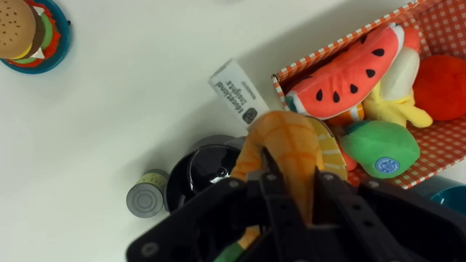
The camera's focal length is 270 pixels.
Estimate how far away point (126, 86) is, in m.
0.348
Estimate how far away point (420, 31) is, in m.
0.371
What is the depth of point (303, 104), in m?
0.263
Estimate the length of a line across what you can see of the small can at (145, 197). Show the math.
Physical size: about 6.1 cm
Endpoints: (143, 217), (149, 170)
Size in pixels = sqrt((149 - 143)^2 + (217 - 170)^2) = 47 px
